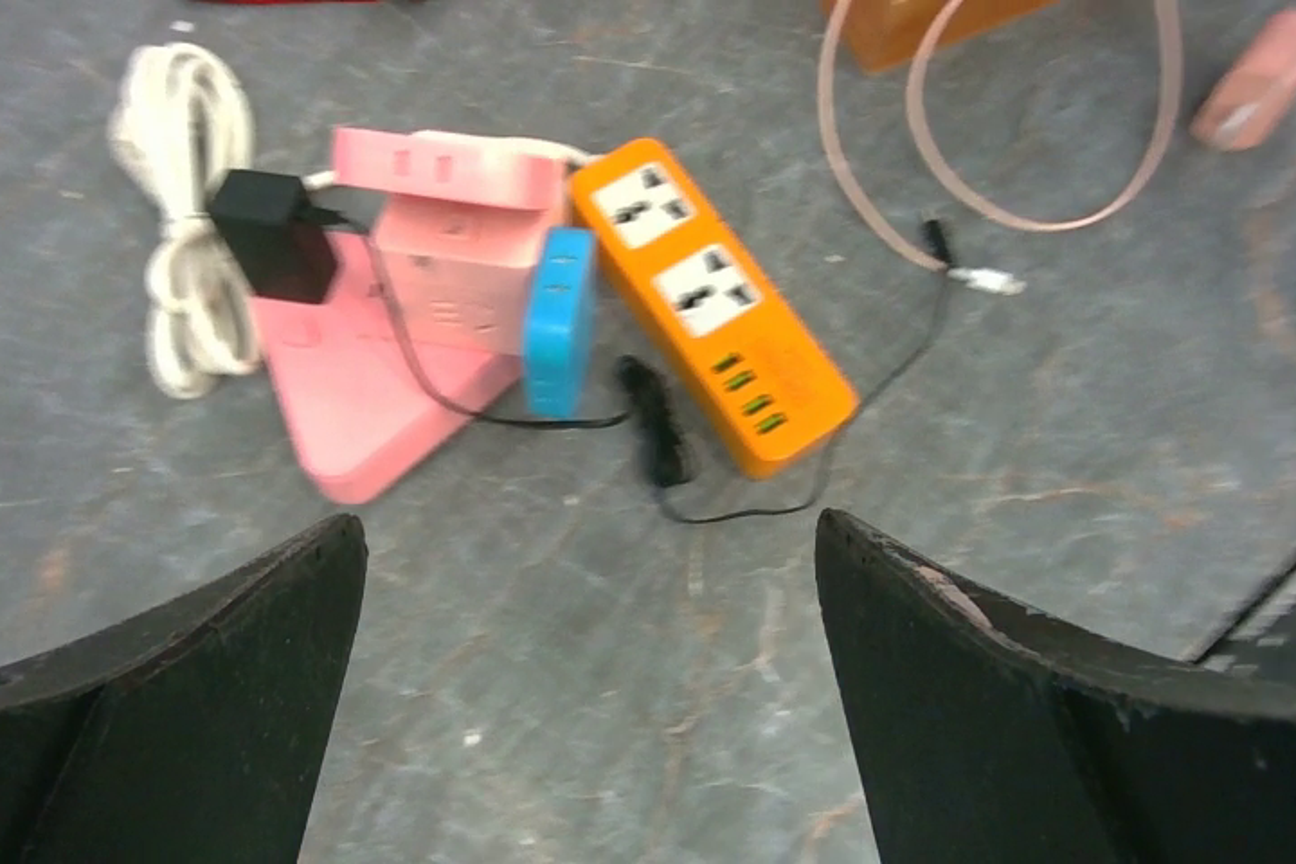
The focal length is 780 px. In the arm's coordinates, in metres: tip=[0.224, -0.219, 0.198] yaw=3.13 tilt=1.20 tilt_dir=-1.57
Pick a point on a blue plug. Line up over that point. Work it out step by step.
Blue plug: at (560, 323)
Going straight down, the gripper lands at: (608, 618)
Error right in the image ≈ -0.013 m
Error up in the image ≈ 0.087 m
Image right, in the arm's axes = (cos(yaw), sin(yaw)) = (cos(3.13), sin(3.13)) = (-1.000, 0.012)
Image up, in the arm's axes = (-sin(yaw), cos(yaw)) = (-0.012, -1.000)
Move = error right * image right + error up * image up = -0.013 * (-1.000, 0.012) + 0.087 * (-0.012, -1.000) = (0.012, -0.087) m
New position = tip + move = (0.224, -0.219) + (0.012, -0.087) = (0.236, -0.306) m
Length of the move = sqrt(0.012^2 + (-0.087)^2) = 0.088 m
Lined up before the move (within 0.02 m)? 0.088 >= 0.02, so no
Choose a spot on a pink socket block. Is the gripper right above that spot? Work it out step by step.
Pink socket block: at (441, 270)
Going straight down, the gripper lands at: (608, 618)
Error right in the image ≈ -0.055 m
Error up in the image ≈ 0.111 m
Image right, in the arm's axes = (cos(yaw), sin(yaw)) = (cos(3.13), sin(3.13)) = (-1.000, 0.012)
Image up, in the arm's axes = (-sin(yaw), cos(yaw)) = (-0.012, -1.000)
Move = error right * image right + error up * image up = -0.055 * (-1.000, 0.012) + 0.111 * (-0.012, -1.000) = (0.054, -0.112) m
New position = tip + move = (0.224, -0.219) + (0.054, -0.112) = (0.278, -0.331) m
Length of the move = sqrt(0.054^2 + (-0.112)^2) = 0.124 m
Lined up (within 0.02 m)? 0.124 >= 0.02, so no
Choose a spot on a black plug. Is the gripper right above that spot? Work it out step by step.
Black plug: at (272, 236)
Going straight down, the gripper lands at: (608, 618)
Error right in the image ≈ -0.123 m
Error up in the image ≈ 0.133 m
Image right, in the arm's axes = (cos(yaw), sin(yaw)) = (cos(3.13), sin(3.13)) = (-1.000, 0.012)
Image up, in the arm's axes = (-sin(yaw), cos(yaw)) = (-0.012, -1.000)
Move = error right * image right + error up * image up = -0.123 * (-1.000, 0.012) + 0.133 * (-0.012, -1.000) = (0.121, -0.134) m
New position = tip + move = (0.224, -0.219) + (0.121, -0.134) = (0.345, -0.353) m
Length of the move = sqrt(0.121^2 + (-0.134)^2) = 0.181 m
Lined up (within 0.02 m)? 0.181 >= 0.02, so no
